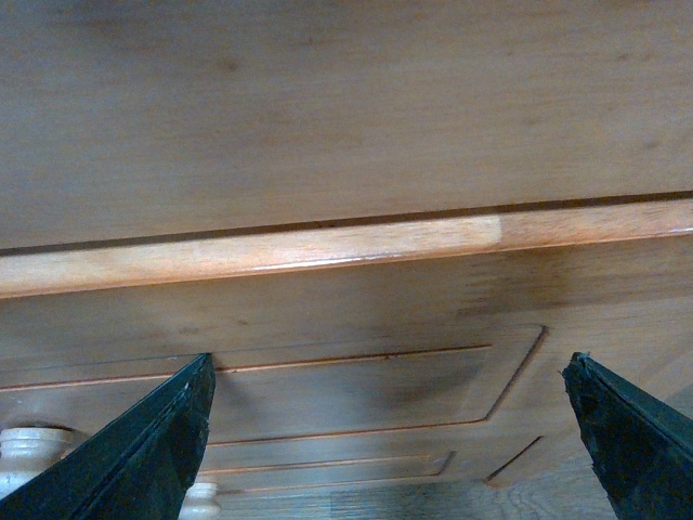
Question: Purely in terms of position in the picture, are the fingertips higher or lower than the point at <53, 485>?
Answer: The fingertips are higher in the picture.

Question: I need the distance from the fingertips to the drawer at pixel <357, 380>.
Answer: Around 0.015 m, I'd say.

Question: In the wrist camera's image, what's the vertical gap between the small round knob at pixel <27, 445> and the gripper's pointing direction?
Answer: Target offset 0.036 m down.

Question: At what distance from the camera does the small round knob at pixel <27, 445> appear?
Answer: I'd estimate 0.123 m.

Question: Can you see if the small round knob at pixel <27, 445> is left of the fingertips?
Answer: yep

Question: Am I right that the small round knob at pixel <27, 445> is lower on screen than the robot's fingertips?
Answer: Yep.

